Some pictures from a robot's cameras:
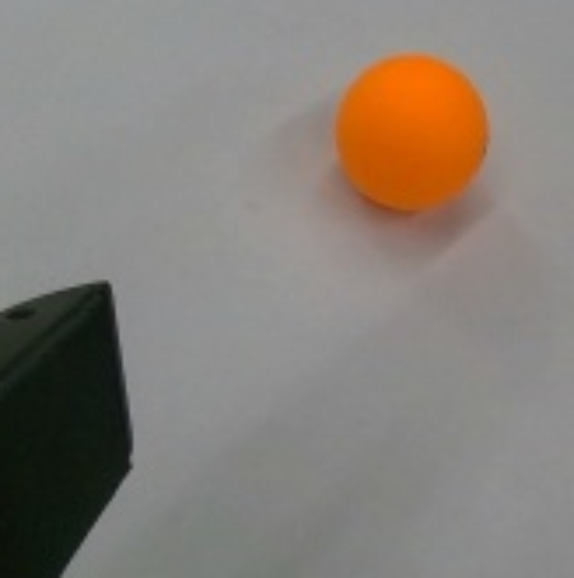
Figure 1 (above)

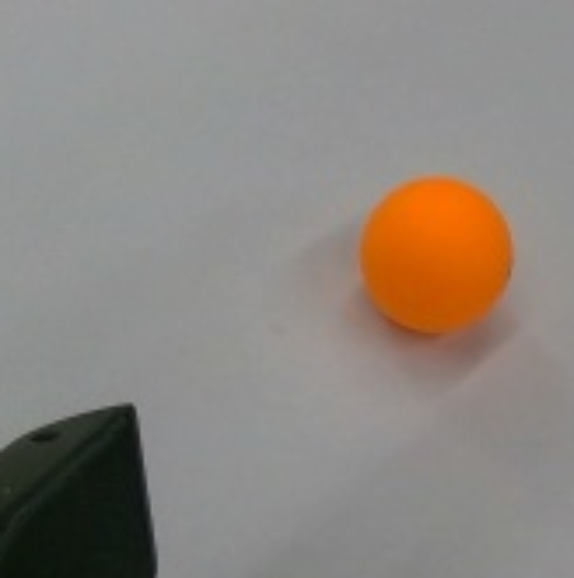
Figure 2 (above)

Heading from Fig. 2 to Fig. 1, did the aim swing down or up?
Down
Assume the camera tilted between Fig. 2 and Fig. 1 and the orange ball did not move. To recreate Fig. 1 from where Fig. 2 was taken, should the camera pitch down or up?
Down
